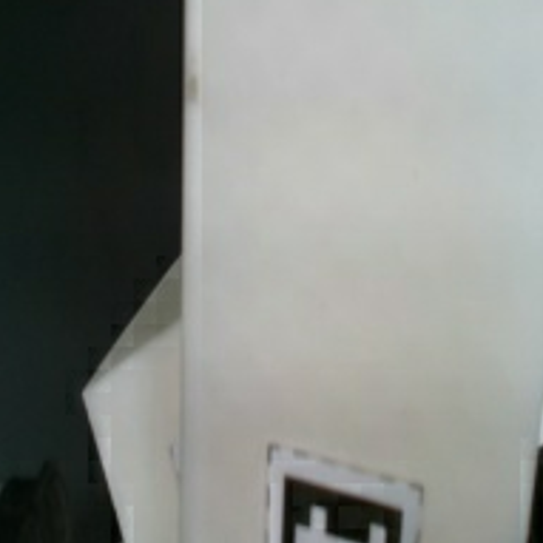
At what distance from the camera does the spot at pixel <407, 63> appear, in cm? Answer in JSON.
=> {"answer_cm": 7}
Estimate the true distance between the spot at pixel <407, 63> and the spot at pixel <89, 484>. Report lengths in cm. Answer in JSON.
=> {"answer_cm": 25}
Guess how far the spot at pixel <89, 484> is from the lens. Report lengths in cm. Answer in JSON.
=> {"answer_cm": 27}
What's the distance from my viewpoint to the spot at pixel <504, 24>, in cm? Answer in JSON.
=> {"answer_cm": 7}
is the spot at pixel <115, 126> more distant from the lens than the spot at pixel <461, 245>
Answer in JSON.
=> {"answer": true}
Could you estimate how far the spot at pixel <351, 288> is from the camera, in cm? Answer in JSON.
=> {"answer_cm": 7}
